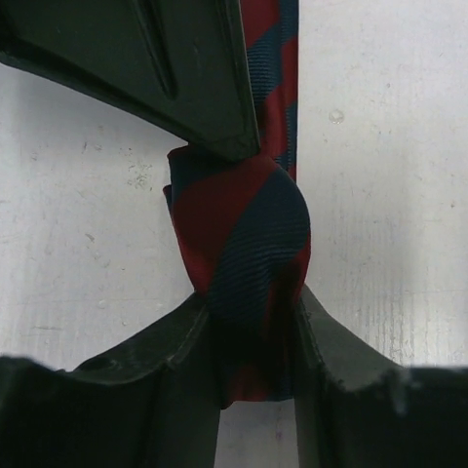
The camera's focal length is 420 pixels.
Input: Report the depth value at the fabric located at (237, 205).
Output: roughly 121 mm
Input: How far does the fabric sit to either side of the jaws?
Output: 5 mm to the left
